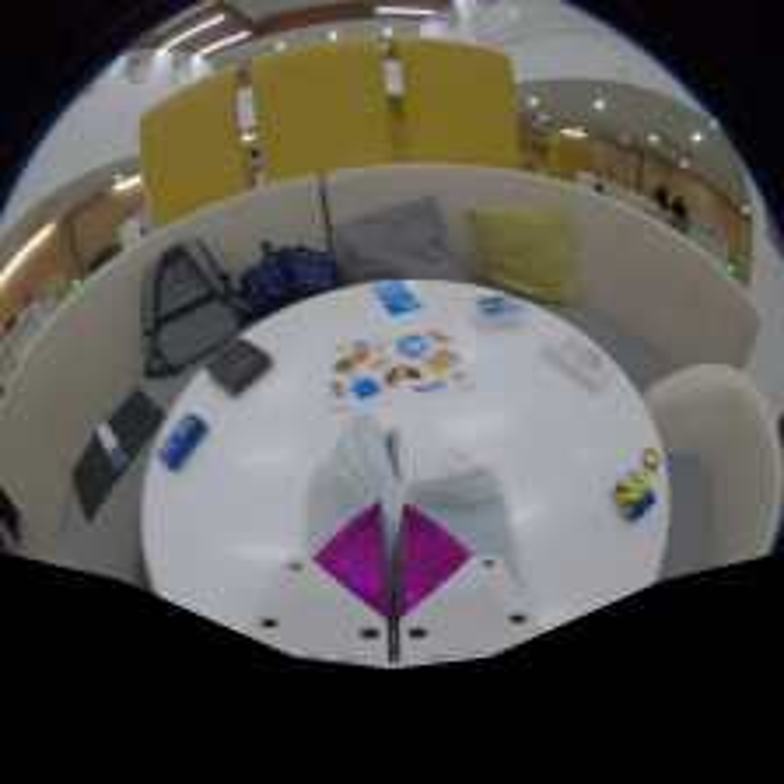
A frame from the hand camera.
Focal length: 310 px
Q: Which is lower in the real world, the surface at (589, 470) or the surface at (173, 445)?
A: surface at (589, 470)
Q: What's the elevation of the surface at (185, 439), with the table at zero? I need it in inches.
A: 0.8
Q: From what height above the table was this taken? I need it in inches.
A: 13.0
